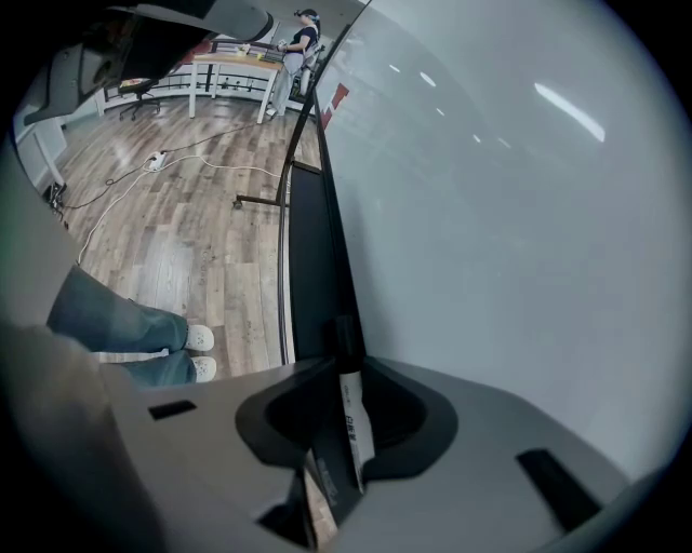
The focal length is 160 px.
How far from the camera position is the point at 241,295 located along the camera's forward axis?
0.864 meters

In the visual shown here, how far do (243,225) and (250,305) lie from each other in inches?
23.20

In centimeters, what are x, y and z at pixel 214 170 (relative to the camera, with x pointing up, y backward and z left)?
(93.5, -104.0, 118.2)

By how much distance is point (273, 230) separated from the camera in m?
1.129

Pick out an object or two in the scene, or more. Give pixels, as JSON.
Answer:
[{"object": "whiteboard marker", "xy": [354, 418]}, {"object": "dark tray", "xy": [317, 259]}]

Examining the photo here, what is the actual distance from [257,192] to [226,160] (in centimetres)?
55.6

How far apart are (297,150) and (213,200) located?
133.8 cm

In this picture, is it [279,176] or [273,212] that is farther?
[279,176]

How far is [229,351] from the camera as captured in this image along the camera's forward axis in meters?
0.716

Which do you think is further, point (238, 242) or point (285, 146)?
point (285, 146)

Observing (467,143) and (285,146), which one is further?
(285,146)

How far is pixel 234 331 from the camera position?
769 mm

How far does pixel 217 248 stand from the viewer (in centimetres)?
88.3

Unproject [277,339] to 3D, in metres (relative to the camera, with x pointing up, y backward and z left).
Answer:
(-0.368, -0.866, 0.416)

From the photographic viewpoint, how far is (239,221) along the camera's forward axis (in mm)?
1020

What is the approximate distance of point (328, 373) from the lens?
93 mm

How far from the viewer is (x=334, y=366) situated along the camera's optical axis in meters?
0.100

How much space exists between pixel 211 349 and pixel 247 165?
5.124 feet
